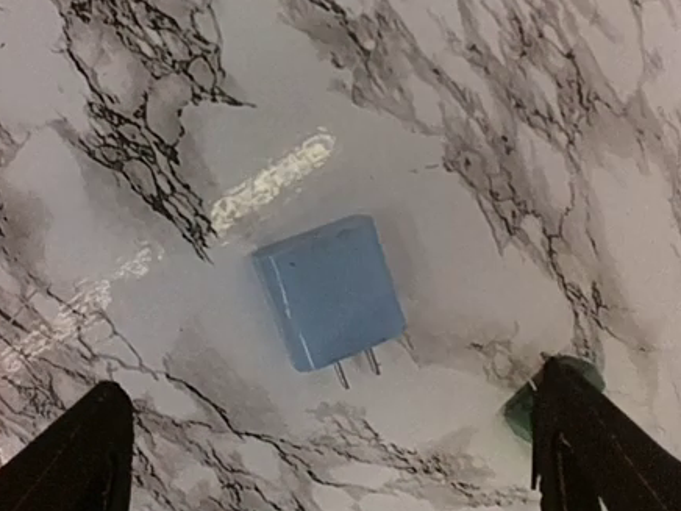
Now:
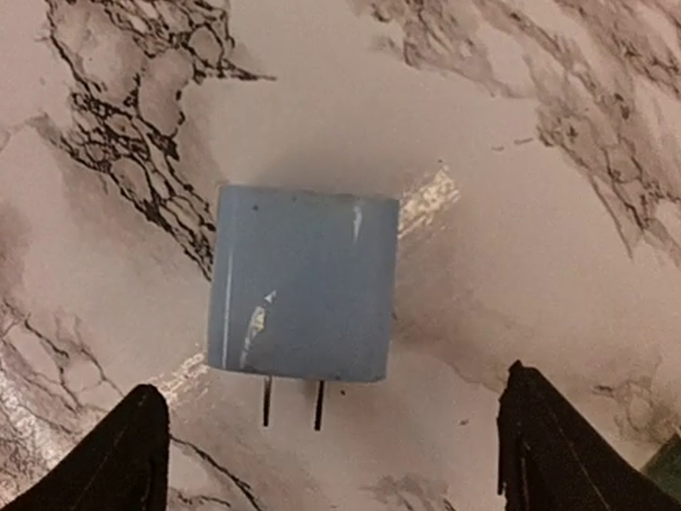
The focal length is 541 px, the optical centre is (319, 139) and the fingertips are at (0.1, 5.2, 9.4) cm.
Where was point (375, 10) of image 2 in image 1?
[333, 57]
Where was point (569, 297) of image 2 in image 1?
[455, 280]
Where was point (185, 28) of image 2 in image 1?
[185, 57]
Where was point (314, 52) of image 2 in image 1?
[286, 87]
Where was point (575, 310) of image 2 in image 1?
[459, 289]
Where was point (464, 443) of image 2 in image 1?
[378, 380]
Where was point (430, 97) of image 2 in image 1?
[368, 129]
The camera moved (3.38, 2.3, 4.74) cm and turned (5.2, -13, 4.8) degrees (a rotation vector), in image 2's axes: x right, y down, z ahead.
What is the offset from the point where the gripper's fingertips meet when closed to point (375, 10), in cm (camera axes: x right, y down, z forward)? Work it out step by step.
Match in image 1: (333, 57)
Lens distortion: small
Without the rotation = (333, 57) rotated by (-5.2, 13, -4.8) degrees = (453, 99)
Parallax in y = 99 - 10 = 89 px
Pixels from centre = 99 - 139 = -40 px
Depth = (focal length * move down - pixels from centre * move ahead) / parallax = (541 * 2.3 - (-40) * 4.74) / 89 = (1244.3 - (-189.6)) / 89 = 1433.9 / 89 = 16.1 cm
Right of the camera: about 1.7 cm
Down from the camera: about -4.0 cm
Offset = (right, down, depth) - fingertips = (1.7, -4.0, 16.1) - (0.1, 5.2, 9.4) = (1.6, -9.2, 6.7) cm
Would the fingertips close on that exact spot? no
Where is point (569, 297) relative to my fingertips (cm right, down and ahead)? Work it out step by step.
Match in image 1: (455, 280)
Lens distortion: too large to triangulate
Estimated depth: about 13.7 cm
Right of the camera: about 7.0 cm
Down from the camera: about 4.4 cm
Offset = (right, down, depth) - fingertips = (7.0, 4.4, 13.7) - (0.1, 5.2, 9.4) = (6.9, -0.8, 4.3) cm
Would the fingertips close on that exact spot? no
